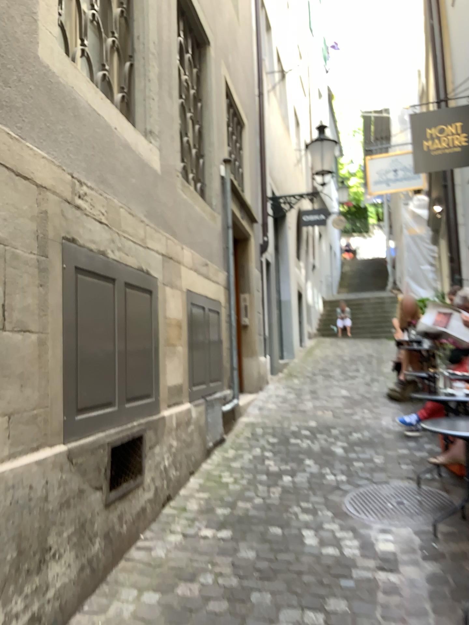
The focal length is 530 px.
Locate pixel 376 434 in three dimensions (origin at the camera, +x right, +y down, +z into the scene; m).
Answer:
(1.32, 1.16, 4.93)

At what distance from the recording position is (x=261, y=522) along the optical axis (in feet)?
10.0

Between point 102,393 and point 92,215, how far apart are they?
875 millimetres

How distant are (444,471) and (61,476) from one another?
2.73 meters

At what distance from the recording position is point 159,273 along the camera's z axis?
11.3ft

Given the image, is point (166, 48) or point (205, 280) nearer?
point (166, 48)

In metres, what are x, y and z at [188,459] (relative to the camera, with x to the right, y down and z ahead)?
(-0.34, 1.07, 3.82)

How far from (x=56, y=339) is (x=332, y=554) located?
67.7 inches

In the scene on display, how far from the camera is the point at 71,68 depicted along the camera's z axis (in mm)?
2484

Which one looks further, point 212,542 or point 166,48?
point 166,48

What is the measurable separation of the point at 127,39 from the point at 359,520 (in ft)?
11.2

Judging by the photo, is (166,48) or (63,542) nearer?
(63,542)

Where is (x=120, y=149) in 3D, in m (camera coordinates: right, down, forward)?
(-0.65, -0.91, 2.97)

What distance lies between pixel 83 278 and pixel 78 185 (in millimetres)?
435

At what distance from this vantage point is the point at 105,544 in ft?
8.10

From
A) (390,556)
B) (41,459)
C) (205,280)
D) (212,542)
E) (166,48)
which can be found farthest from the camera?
(205,280)

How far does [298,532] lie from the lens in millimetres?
2918

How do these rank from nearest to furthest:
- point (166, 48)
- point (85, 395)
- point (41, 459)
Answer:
1. point (41, 459)
2. point (85, 395)
3. point (166, 48)

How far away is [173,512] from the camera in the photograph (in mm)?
3191

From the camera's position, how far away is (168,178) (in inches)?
151

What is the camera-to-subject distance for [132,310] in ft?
9.76

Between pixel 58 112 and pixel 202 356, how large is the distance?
2516 millimetres

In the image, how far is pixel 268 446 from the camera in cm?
464
